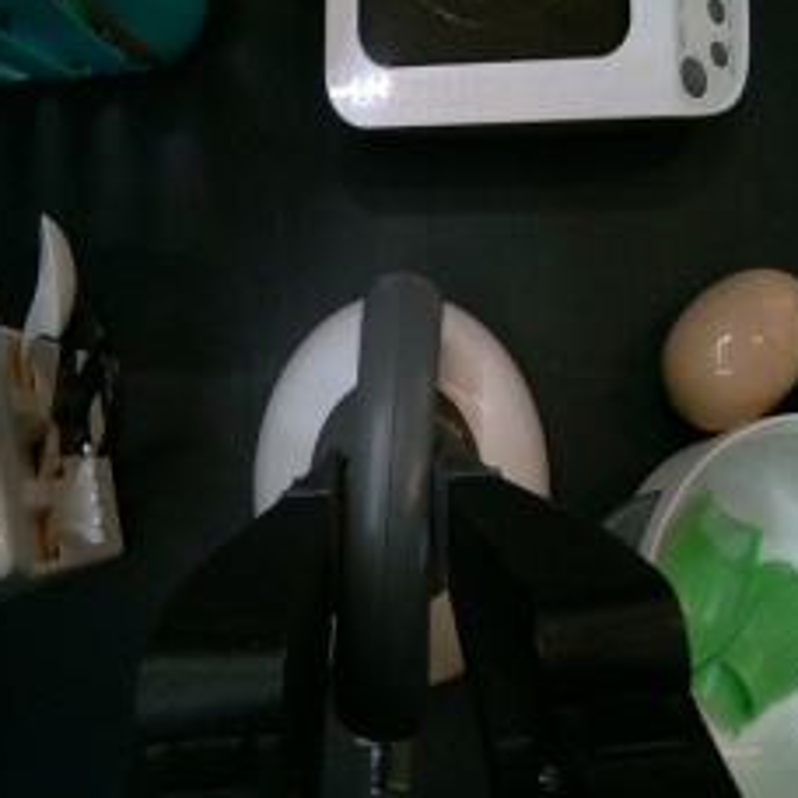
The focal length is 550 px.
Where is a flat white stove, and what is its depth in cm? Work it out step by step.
Location: (537, 26)
Opposite edges: (327, 29), (747, 29)
Size in pixels = 747 - 327 = 420 px
Real size: about 17.5 cm
Distance = focal length * real size / size in pixels = 550 * 17.5 / 420 = 22.9 cm
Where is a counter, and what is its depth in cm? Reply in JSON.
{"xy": [239, 194], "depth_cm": 26.4}
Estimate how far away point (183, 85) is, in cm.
27.0
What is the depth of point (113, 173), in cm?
27.0
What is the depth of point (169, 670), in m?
0.070
